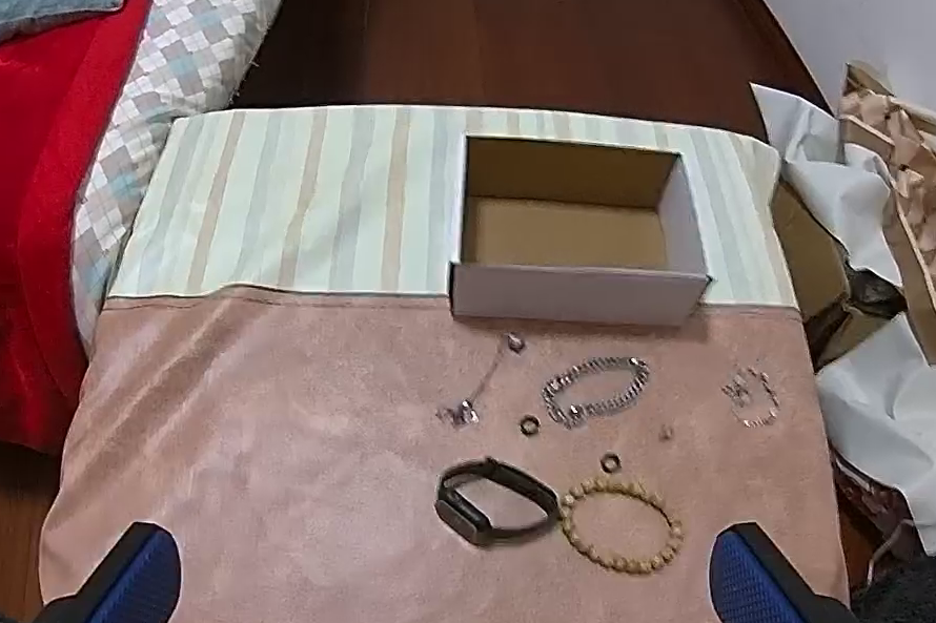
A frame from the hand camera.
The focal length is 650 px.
[request] Placing ten identical items end to end, which would make the longer row: ten of the black watch or the white cardboard box located at (562,230)?
[A] the white cardboard box [B] the black watch
[reply] [A]
[request] Is the arm more likely to bump nearby things while moving the black watch than while moving the white cardboard box located at (562,230)?
[A] no [B] yes
[reply] [A]
